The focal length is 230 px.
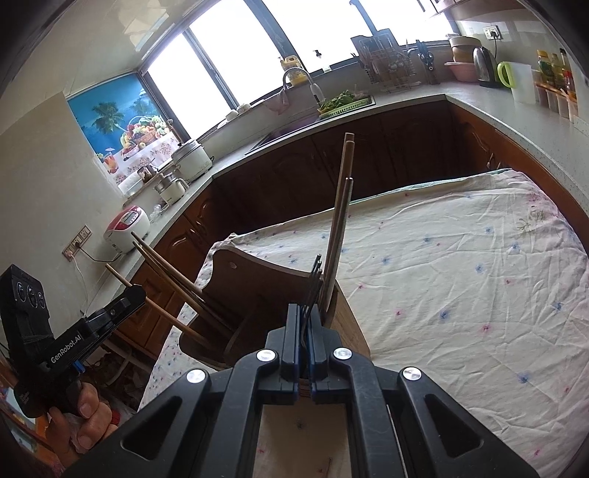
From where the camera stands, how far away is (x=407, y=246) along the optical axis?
1.030 ft

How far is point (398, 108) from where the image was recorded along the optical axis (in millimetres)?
803

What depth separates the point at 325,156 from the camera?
110.2 centimetres

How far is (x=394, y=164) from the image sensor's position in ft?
3.373

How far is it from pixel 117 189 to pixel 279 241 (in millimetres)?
1551

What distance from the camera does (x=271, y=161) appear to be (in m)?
1.187

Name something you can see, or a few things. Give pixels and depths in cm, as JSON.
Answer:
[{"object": "holder", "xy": [258, 287], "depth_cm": 17.3}, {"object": "fork", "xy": [313, 281], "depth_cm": 14.3}]

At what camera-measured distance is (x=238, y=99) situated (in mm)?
1618

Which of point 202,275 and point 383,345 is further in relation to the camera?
point 202,275

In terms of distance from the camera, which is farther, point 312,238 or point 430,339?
point 312,238

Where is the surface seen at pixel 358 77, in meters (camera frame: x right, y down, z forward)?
(0.377, -1.131, 1.102)

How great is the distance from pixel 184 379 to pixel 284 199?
1357mm

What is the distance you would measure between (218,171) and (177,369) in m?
1.257

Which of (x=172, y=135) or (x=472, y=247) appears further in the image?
(x=172, y=135)

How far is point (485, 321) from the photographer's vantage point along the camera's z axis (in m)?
0.181

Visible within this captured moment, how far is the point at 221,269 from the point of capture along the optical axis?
0.579ft

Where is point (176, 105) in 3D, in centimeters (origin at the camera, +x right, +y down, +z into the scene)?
(-125.3, -149.1, 169.0)

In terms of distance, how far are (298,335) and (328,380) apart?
26 mm
